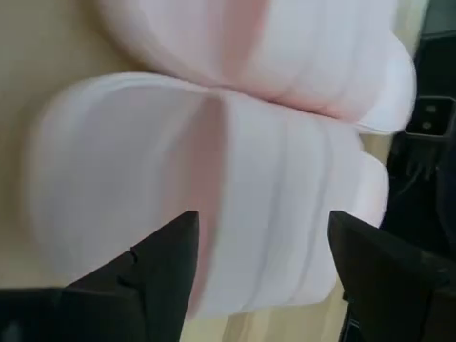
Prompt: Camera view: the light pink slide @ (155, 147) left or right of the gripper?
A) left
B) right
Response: A) left

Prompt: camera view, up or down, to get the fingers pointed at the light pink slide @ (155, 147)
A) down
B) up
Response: B) up

